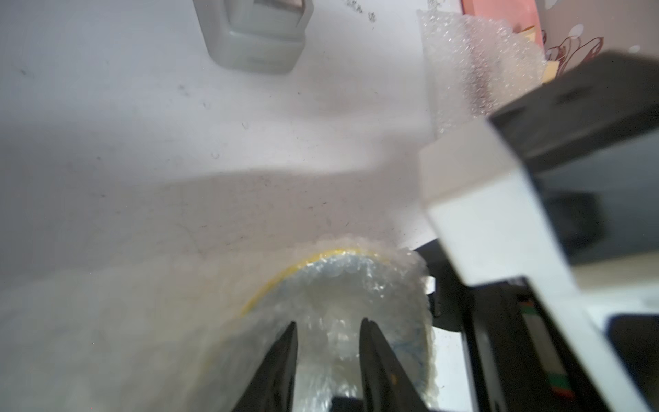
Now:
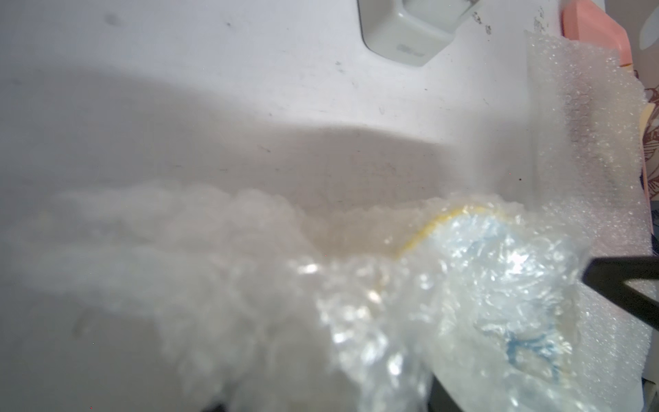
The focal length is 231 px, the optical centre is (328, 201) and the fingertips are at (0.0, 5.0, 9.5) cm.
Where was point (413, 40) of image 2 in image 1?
[259, 52]
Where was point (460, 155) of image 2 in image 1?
[350, 150]
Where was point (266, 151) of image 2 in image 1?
[101, 196]
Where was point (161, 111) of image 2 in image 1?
out of view
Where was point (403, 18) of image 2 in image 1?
[236, 36]
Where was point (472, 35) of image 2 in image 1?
[351, 26]
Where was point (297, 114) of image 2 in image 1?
[134, 150]
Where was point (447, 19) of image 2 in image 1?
[282, 31]
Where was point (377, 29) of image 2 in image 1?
[217, 47]
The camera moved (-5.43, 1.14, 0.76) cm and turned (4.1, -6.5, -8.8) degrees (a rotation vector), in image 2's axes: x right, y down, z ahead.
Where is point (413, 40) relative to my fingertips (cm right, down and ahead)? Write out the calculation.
In image 1: (259, 52)
Lens distortion: small
Corrected for the turn = (259, 52) rotated by (-4.1, 6.5, 8.8) degrees = (310, 71)
Shift in x = 310 - 413 = -103 px
Pixels from centre = 310 - 328 = -18 px
Depth = (focal length × move right - pixels from centre × move ahead) / shift = (231 × (-5.43) - (-18) × 0.76) / (-103) = (-1254.33 - (-13.68)) / (-103) = -1240.65 / (-103) = 12.0 cm
Right of the camera ≈ 4.4 cm
Down from the camera ≈ -7.9 cm
Offset = (right, down, depth) - fingertips = (4.4, -7.9, 12.0) - (0.0, 5.0, 9.5) = (4.4, -12.9, 2.5) cm
Is that point where the fingertips would close? no
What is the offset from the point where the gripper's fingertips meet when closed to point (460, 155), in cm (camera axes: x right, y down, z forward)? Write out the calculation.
In image 1: (350, 150)
Lens distortion: small
Corrected for the turn = (350, 150) rotated by (-4.1, 6.5, 8.8) degrees = (383, 172)
Shift in x = 383 - 460 = -77 px
Pixels from centre = 383 - 328 = 55 px
Depth = (focal length × move right - pixels from centre × move ahead) / shift = (231 × (-5.43) - 55 × 0.76) / (-77) = (-1254.33 - 41.8) / (-77) = -1296.13 / (-77) = 16.8 cm
Right of the camera ≈ 9.6 cm
Down from the camera ≈ -3.1 cm
Offset = (right, down, depth) - fingertips = (9.6, -3.1, 16.8) - (0.0, 5.0, 9.5) = (9.6, -8.1, 7.3) cm
Is that point where the fingertips would close? no
